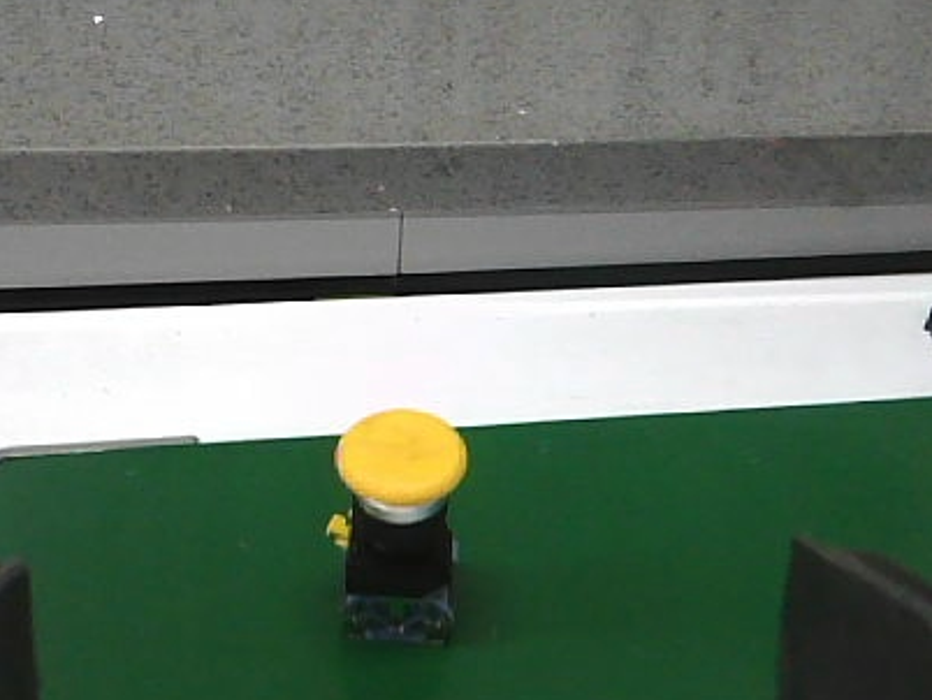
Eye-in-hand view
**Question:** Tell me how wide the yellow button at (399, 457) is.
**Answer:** ~3.7 cm

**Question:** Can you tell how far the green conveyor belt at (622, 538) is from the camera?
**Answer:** ~40.4 cm

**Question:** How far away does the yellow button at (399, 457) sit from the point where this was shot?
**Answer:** ~32.6 cm

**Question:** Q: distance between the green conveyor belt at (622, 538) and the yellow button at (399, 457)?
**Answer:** ~11.7 cm

